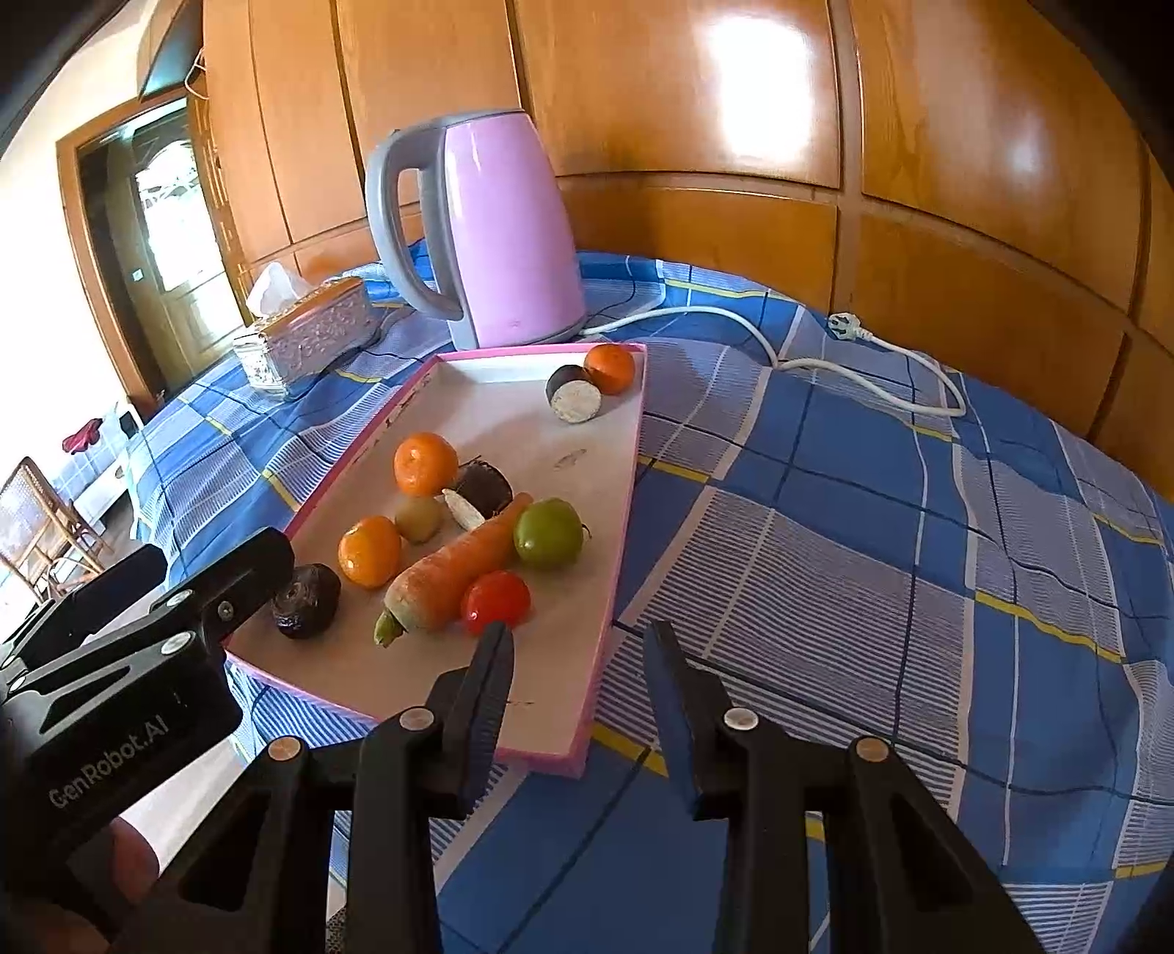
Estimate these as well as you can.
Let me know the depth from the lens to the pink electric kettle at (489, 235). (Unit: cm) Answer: 32 cm
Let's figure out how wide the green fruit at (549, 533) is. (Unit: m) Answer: 0.03 m
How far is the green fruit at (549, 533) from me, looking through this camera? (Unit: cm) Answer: 20 cm
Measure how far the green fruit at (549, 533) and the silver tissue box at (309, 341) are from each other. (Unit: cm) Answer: 44 cm
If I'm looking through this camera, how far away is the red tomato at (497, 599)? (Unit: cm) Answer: 18 cm
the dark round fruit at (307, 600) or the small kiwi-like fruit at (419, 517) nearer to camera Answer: the dark round fruit
